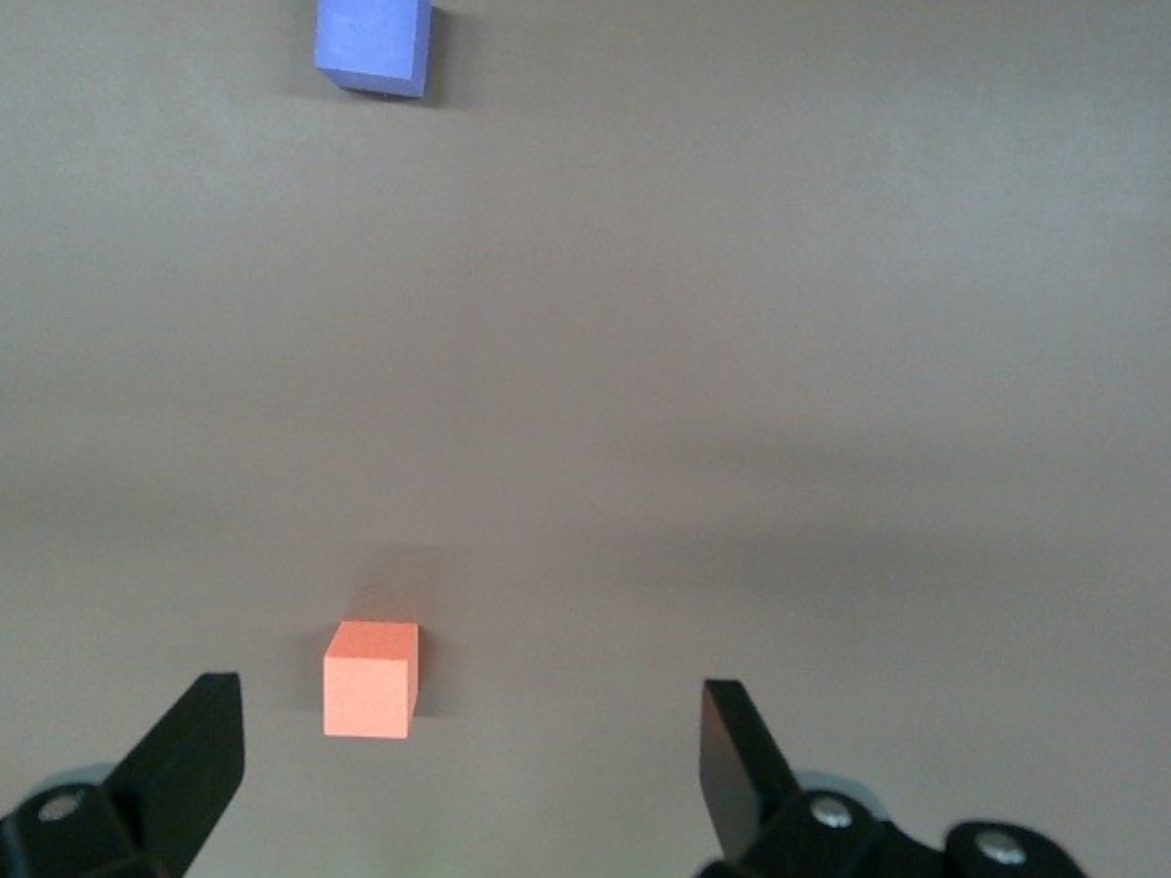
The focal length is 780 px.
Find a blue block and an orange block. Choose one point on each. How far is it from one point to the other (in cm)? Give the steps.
Blue block: at (374, 11), depth ≈ 46.6 cm
Orange block: at (370, 663), depth ≈ 55.8 cm
Difference across the image ≈ 42.1 cm
Depth difference = 55.8 − 46.6 = 9.2 cm
Straight-line distance = √(difference across the image² + depth difference²) = √(42.1² + 9.2²) = 43.1 cm
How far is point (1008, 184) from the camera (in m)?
0.55
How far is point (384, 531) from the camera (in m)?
0.60
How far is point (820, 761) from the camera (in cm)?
64.4
